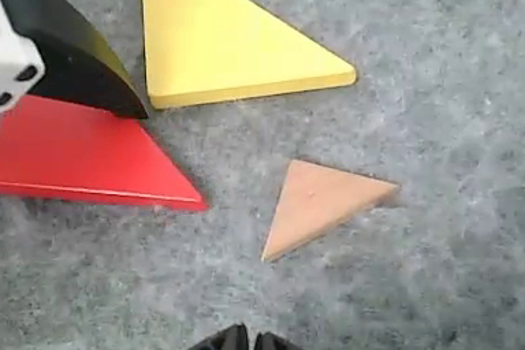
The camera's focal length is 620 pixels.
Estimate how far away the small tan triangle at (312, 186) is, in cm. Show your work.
Real size: about 2.4 cm
Edge pixels: (299, 160), (333, 227)
Size in the image = sqrt((333 - 299)^2 + (227 - 160)^2) = 75 px
Distance from the camera = focal length * real size / size in the image = 620 * 2.4 / 75 = 19.8 cm
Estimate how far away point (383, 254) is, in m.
0.192
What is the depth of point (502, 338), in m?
0.182
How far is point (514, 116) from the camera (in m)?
0.204
